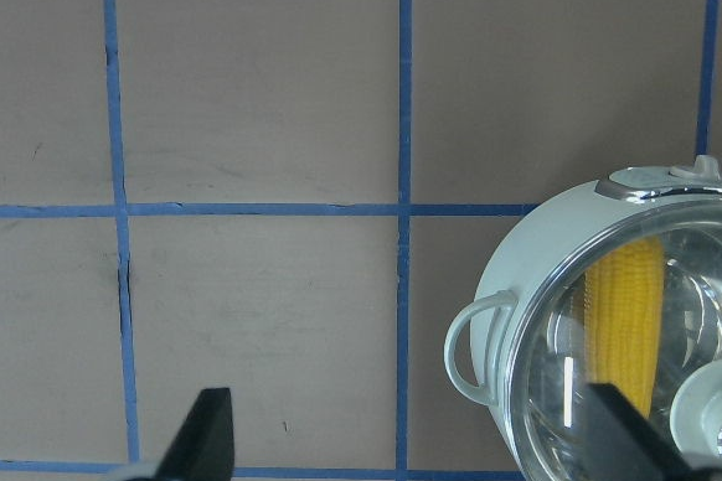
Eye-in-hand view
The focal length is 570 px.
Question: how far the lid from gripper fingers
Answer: about 28.9 centimetres

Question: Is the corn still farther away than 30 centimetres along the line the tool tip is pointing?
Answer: no

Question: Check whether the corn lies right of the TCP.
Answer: yes

